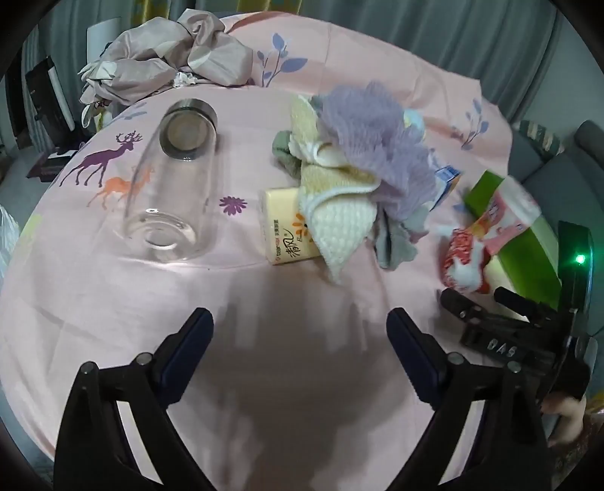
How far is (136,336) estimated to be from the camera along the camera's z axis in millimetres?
111

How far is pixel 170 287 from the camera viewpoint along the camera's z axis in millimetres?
139

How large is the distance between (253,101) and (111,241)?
32.7cm

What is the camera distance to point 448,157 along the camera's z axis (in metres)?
0.413

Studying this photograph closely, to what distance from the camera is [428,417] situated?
117 mm

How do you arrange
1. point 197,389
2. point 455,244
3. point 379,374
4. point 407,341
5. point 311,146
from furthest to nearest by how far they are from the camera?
point 455,244 > point 311,146 > point 379,374 > point 197,389 > point 407,341

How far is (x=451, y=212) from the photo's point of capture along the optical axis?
279 millimetres

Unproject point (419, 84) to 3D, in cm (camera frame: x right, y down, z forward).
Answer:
(30.9, -43.3, 44.5)

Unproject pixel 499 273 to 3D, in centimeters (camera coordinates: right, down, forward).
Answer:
(26.8, 3.5, 23.1)

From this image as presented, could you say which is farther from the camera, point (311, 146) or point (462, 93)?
point (462, 93)

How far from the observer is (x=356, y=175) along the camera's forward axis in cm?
15.2

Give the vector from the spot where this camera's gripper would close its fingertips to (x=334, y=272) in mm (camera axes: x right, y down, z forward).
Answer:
(21, -19, 17)

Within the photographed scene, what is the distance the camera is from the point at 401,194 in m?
0.140

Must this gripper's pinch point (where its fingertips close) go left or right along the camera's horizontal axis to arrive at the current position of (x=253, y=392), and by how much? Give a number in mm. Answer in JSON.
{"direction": "left", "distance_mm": 28}

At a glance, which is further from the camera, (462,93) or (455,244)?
(462,93)

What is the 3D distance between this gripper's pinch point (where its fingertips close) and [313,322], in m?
0.025

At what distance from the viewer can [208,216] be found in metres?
0.182

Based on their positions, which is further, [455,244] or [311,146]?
[455,244]

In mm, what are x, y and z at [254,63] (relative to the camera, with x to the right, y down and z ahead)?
(-113, -427, 404)

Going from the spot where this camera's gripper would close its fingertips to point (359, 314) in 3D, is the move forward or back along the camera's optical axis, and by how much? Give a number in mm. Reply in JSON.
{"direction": "forward", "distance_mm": 29}

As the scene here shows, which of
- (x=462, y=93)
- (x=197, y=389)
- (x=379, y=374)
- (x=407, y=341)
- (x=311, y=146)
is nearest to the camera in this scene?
(x=407, y=341)

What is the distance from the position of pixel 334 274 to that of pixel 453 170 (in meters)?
0.246

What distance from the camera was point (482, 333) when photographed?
0.403 ft

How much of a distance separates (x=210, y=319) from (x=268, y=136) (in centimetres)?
24.9

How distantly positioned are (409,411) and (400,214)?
0.474 feet

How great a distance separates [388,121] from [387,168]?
0.060 meters

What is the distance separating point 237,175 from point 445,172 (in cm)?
24.7
